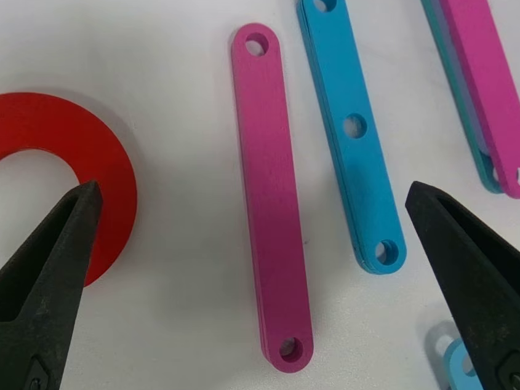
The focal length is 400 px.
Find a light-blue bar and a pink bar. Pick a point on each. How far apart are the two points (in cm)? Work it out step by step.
Light-blue bar: pixel (351, 135), depth ≈ 16.4 cm
Pink bar: pixel (272, 195), depth ≈ 14.9 cm
Difference across the image ≈ 4.3 cm
Depth difference = 16.4 - 14.9 = 1.5 cm
Straight-line distance = √(difference across the image² + depth difference²) = √(4.3² + 1.5²) = 4.6 cm
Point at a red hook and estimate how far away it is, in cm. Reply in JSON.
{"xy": [84, 141], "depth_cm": 13.5}
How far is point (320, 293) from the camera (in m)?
0.157
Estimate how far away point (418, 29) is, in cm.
17.8
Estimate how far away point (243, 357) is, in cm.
14.8
